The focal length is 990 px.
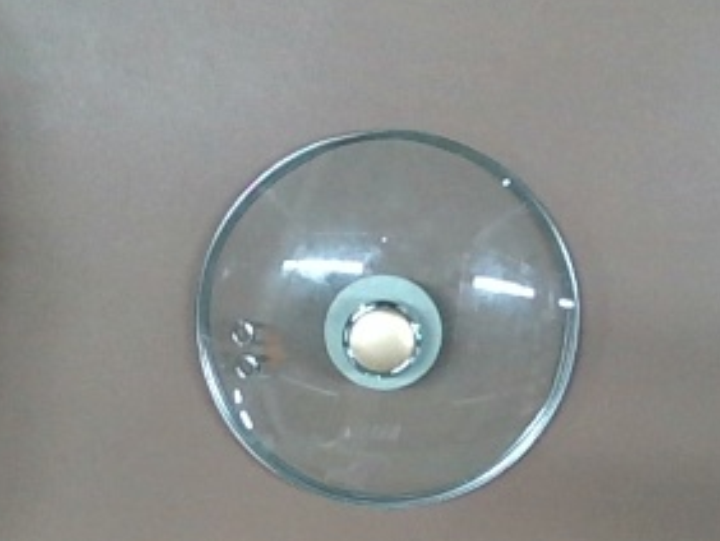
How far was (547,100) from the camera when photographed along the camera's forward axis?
616mm

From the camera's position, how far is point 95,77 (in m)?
0.626

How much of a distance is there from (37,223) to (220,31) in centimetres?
16.8

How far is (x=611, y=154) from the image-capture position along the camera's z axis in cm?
61.8

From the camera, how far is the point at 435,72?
2.027 feet

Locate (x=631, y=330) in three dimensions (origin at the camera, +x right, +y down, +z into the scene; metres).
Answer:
(0.173, 0.039, 0.626)

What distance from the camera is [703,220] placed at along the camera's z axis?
0.618 metres

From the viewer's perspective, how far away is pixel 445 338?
2.062ft

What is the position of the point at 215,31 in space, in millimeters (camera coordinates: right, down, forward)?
(-88, -145, 621)

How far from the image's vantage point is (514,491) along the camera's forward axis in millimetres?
638

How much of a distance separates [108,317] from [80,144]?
11.1cm

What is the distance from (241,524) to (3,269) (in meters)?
0.226

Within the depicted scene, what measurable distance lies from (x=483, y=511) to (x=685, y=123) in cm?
27.7

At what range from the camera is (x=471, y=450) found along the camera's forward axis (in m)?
0.634

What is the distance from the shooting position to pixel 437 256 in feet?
2.052

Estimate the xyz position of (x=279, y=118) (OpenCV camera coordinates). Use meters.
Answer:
(-0.050, -0.093, 0.624)

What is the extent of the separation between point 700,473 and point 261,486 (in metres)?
0.287

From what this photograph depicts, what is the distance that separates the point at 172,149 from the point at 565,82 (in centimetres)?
24.7
